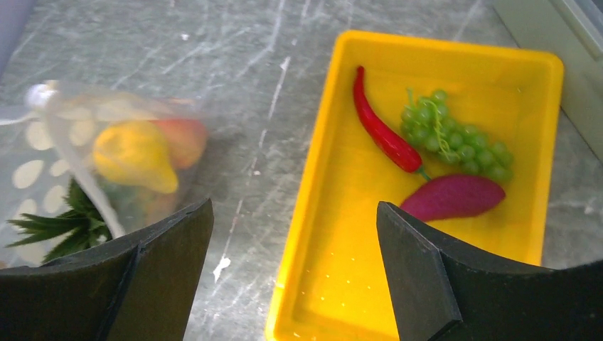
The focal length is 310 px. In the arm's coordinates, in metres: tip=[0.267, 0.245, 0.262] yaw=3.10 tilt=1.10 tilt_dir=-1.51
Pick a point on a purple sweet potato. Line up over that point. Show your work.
Purple sweet potato: pixel (459, 195)
Going straight down, the gripper lands at: (343, 227)
Gap right in the image ≈ 0.129 m
Gap up in the image ≈ 0.030 m
Image right, in the arm's axes = (cos(yaw), sin(yaw)) = (cos(3.10), sin(3.10)) = (-0.999, 0.042)
Image up, in the arm's axes = (-sin(yaw), cos(yaw)) = (-0.042, -0.999)
Move = gap right · image right + gap up · image up = 0.129 · (-0.999, 0.042) + 0.030 · (-0.042, -0.999) = (-0.130, -0.025) m
New position = tip + move = (0.267, 0.245) + (-0.130, -0.025) = (0.137, 0.220) m
Distance to move = √((-0.130)² + (-0.025)²) = 0.132 m
Lined up already (within 0.02 m)? 0.132 ≥ 0.02, so no
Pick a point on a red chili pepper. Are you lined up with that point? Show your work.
Red chili pepper: pixel (396, 148)
Going straight down, the gripper lands at: (343, 227)
Gap right in the image ≈ 0.068 m
Gap up in the image ≈ 0.090 m
Image right, in the arm's axes = (cos(yaw), sin(yaw)) = (cos(3.10), sin(3.10)) = (-0.999, 0.042)
Image up, in the arm's axes = (-sin(yaw), cos(yaw)) = (-0.042, -0.999)
Move = gap right · image right + gap up · image up = 0.068 · (-0.999, 0.042) + 0.090 · (-0.042, -0.999) = (-0.072, -0.087) m
New position = tip + move = (0.267, 0.245) + (-0.072, -0.087) = (0.195, 0.158) m
Distance to move = √((-0.072)² + (-0.087)²) = 0.113 m
Lined up (within 0.02 m)? 0.113 ≥ 0.02, so no
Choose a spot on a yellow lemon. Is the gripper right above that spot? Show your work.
Yellow lemon: pixel (131, 153)
Going straight down, the gripper lands at: (343, 227)
Gap right in the image ≈ -0.192 m
Gap up in the image ≈ 0.067 m
Image right, in the arm's axes = (cos(yaw), sin(yaw)) = (cos(3.10), sin(3.10)) = (-0.999, 0.042)
Image up, in the arm's axes = (-sin(yaw), cos(yaw)) = (-0.042, -0.999)
Move = gap right · image right + gap up · image up = -0.192 · (-0.999, 0.042) + 0.067 · (-0.042, -0.999) = (0.189, -0.075) m
New position = tip + move = (0.267, 0.245) + (0.189, -0.075) = (0.456, 0.170) m
Distance to move = √(0.189² + (-0.075)²) = 0.203 m
Lined up (within 0.02 m)? 0.203 ≥ 0.02, so no
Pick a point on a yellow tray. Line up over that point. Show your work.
Yellow tray: pixel (501, 82)
Going straight down, the gripper lands at: (343, 227)
Gap right in the image ≈ 0.199 m
Gap up in the image ≈ 0.171 m
Image right, in the arm's axes = (cos(yaw), sin(yaw)) = (cos(3.10), sin(3.10)) = (-0.999, 0.042)
Image up, in the arm's axes = (-sin(yaw), cos(yaw)) = (-0.042, -0.999)
Move = gap right · image right + gap up · image up = 0.199 · (-0.999, 0.042) + 0.171 · (-0.042, -0.999) = (-0.206, -0.162) m
New position = tip + move = (0.267, 0.245) + (-0.206, -0.162) = (0.061, 0.083) m
Distance to move = √((-0.206)² + (-0.162)²) = 0.262 m
Lined up already (within 0.02 m)? 0.262 ≥ 0.02, so no
